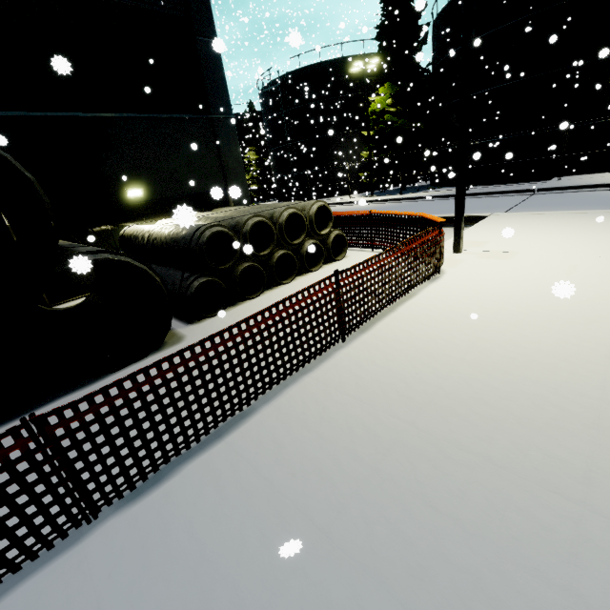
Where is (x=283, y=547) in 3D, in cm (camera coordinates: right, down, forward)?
(-12, 141, 178)

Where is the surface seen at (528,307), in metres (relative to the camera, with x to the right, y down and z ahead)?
(3.43, 0.04, 4.68)

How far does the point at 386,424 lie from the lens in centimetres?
298

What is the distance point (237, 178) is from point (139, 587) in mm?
13033

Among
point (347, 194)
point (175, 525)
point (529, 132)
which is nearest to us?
point (175, 525)

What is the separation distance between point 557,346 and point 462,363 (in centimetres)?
119

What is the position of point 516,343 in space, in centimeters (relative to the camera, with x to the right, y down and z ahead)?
(270, 49, 389)

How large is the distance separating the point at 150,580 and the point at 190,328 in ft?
15.0

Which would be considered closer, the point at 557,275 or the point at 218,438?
the point at 218,438

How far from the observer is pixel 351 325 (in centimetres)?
457

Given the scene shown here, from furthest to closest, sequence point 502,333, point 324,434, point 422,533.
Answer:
point 502,333, point 324,434, point 422,533

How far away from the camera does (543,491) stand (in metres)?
2.20

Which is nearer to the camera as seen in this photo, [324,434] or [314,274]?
[324,434]

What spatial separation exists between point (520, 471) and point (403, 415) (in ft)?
3.26

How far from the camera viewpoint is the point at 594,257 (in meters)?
6.17

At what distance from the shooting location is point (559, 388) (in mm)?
3080

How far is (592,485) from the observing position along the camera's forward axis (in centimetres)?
219

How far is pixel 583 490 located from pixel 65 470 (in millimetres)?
3764

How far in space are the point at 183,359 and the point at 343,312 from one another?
2.32m

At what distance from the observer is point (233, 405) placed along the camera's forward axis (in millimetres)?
3297

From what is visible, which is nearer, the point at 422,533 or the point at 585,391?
the point at 422,533

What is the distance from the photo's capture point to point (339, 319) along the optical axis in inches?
171

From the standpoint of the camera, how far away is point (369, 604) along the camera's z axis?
177cm
